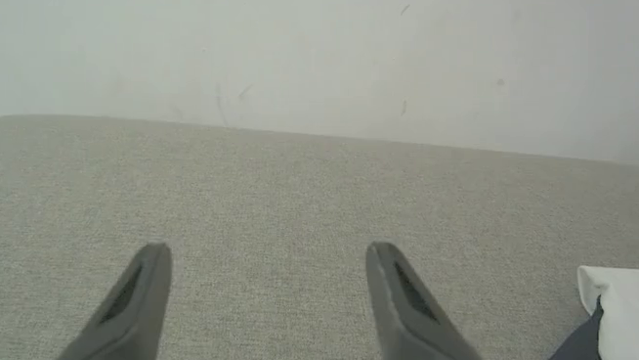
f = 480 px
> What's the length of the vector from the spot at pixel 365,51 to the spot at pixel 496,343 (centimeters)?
46.4 cm.
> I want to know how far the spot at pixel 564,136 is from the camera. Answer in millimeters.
734 mm.
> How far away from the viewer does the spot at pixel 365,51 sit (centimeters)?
65.4 cm.
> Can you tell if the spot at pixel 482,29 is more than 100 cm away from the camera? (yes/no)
No.
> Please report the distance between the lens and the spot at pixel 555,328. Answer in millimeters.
289 mm.
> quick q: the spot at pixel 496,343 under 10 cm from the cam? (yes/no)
No.
